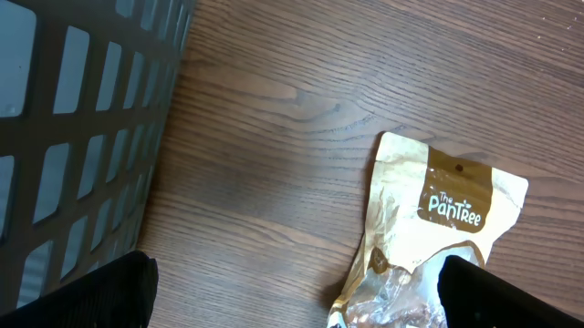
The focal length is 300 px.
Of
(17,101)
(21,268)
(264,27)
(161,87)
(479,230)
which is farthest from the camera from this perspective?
(479,230)

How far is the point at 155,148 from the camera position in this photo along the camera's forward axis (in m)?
0.244

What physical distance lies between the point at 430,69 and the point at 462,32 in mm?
41

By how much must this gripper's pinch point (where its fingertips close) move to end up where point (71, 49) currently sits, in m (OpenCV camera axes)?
(-0.073, -0.072, 0.003)

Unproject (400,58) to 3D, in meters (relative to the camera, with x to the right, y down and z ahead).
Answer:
(0.092, -0.092, 0.255)

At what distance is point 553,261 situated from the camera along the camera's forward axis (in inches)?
11.79

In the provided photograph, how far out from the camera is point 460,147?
0.894 feet

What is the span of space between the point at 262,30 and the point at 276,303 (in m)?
0.255

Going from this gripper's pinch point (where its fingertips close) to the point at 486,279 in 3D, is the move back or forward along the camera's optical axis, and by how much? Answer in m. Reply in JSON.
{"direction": "back", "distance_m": 0.020}

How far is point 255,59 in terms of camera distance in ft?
0.818

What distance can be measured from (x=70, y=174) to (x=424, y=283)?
284mm

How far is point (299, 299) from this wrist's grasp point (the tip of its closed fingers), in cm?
22.3

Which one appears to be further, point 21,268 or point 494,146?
point 494,146

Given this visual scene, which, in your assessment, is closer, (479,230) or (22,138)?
(22,138)

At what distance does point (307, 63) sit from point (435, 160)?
5.65 inches

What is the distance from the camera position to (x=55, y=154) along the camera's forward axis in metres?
0.104

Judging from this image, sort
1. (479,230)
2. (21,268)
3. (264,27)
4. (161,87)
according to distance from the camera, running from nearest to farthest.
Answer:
(21,268)
(161,87)
(264,27)
(479,230)

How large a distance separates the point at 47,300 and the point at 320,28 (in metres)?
0.246

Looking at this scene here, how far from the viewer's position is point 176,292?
0.286 m

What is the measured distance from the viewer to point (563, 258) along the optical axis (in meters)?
0.299

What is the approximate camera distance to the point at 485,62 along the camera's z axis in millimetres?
259

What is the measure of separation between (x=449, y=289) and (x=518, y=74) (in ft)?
0.854

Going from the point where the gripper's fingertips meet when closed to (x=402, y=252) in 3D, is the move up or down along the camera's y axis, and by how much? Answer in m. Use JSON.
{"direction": "down", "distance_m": 0.046}

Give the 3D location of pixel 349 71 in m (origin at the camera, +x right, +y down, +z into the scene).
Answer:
(0.048, -0.081, 0.255)

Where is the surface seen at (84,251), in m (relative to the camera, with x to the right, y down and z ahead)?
(-0.107, 0.044, 0.150)

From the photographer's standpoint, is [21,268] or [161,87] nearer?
[21,268]

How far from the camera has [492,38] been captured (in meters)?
0.255
